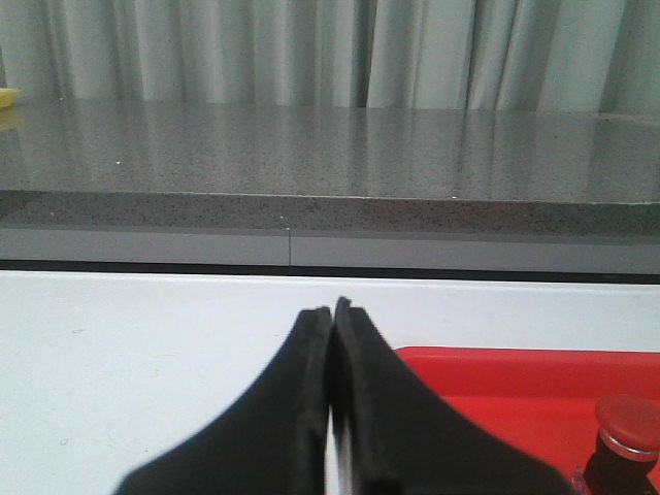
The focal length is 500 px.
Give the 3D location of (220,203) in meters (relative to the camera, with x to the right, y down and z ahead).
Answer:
(-0.118, -0.022, 0.541)

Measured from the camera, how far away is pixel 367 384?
84 mm

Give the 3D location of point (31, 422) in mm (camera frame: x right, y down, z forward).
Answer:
(-213, 141, 362)

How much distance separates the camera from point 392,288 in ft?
1.817

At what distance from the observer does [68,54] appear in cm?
110.4

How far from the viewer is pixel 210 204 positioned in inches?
21.31

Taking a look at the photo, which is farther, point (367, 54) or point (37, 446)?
point (367, 54)

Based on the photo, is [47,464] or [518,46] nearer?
[47,464]

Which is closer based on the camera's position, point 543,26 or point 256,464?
point 256,464

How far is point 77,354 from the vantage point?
436 millimetres

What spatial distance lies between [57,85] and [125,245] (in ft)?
2.556

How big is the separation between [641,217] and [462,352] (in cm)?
28.4

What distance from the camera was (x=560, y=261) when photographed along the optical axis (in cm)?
56.8

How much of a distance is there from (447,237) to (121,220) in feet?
1.165

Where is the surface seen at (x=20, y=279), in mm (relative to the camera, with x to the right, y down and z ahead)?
(-338, 60, 555)

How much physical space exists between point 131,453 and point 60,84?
1.058 meters

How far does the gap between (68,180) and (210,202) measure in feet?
0.561

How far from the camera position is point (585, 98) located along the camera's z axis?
3.721 feet

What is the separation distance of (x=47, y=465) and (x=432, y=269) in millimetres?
406

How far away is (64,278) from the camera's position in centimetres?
55.8

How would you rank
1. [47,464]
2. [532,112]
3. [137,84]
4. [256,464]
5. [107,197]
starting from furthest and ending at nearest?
1. [137,84]
2. [532,112]
3. [107,197]
4. [47,464]
5. [256,464]

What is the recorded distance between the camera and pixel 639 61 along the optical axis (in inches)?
44.70

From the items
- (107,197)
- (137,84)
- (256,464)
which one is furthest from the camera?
(137,84)
